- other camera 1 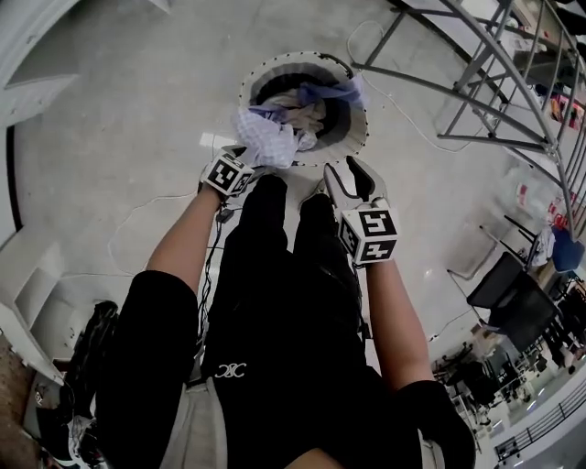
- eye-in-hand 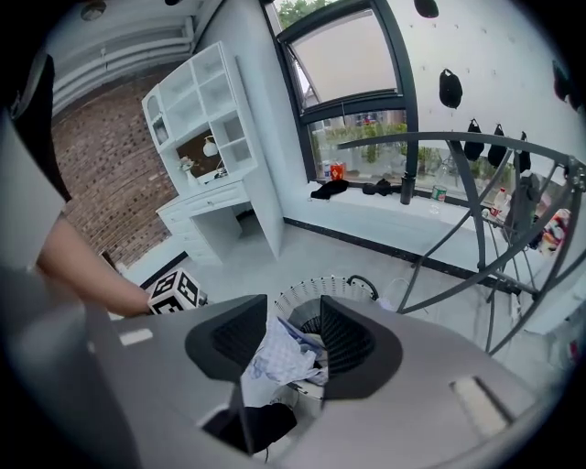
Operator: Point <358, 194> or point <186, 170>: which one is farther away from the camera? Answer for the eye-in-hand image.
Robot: point <186, 170>
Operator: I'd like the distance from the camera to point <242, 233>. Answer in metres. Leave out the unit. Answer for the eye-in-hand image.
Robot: 1.69
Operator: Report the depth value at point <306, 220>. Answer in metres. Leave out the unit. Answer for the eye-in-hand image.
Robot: 1.39
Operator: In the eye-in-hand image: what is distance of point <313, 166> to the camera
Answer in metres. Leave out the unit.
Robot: 1.34
